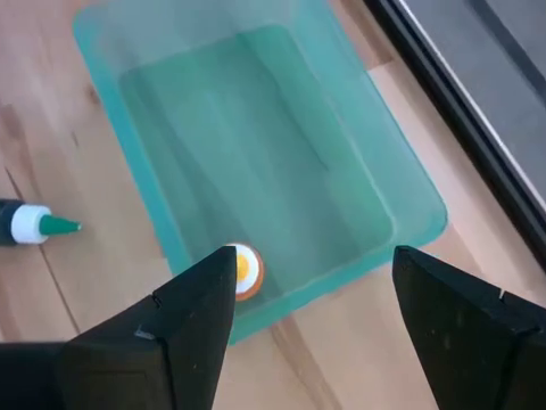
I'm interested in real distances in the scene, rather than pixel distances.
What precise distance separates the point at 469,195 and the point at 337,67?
6.69 inches

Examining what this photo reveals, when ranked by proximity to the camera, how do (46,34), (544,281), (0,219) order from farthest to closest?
(46,34), (544,281), (0,219)

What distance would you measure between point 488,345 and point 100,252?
28.3 cm

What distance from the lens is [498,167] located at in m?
0.316

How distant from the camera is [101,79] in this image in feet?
1.073

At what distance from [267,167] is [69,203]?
0.160 m

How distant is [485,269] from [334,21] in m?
0.272

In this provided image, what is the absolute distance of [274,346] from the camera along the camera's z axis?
28.2 centimetres

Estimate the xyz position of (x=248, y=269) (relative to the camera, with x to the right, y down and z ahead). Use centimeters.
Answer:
(-1.3, 3.4, 19.7)

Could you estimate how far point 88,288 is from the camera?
28.2cm

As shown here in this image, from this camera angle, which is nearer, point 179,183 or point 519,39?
point 179,183

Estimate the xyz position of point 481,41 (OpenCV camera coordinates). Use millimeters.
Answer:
(842, -658, 1439)

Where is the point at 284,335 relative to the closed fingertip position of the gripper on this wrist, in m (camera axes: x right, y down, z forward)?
(-0.006, 0.082, 0.176)

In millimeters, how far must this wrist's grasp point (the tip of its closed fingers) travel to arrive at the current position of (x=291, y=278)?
191

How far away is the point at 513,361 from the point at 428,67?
332 mm

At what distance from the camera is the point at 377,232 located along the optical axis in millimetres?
310

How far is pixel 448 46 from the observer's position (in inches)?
55.77

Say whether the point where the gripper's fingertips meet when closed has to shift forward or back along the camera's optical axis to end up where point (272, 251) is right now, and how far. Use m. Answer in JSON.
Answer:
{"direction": "forward", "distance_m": 0.191}

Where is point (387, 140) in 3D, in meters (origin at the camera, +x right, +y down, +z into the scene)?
(0.105, -0.059, 0.333)

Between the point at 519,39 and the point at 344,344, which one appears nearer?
the point at 344,344

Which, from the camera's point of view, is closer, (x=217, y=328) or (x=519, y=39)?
(x=217, y=328)

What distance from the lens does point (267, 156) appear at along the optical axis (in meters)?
0.320

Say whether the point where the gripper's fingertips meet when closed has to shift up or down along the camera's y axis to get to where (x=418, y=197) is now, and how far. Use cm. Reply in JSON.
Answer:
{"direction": "up", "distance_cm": 2.5}

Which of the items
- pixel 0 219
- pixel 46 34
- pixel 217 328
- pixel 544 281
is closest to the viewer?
pixel 217 328

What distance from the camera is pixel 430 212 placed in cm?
31.9

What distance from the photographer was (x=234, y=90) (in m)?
0.334

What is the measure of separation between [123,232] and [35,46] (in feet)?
0.611
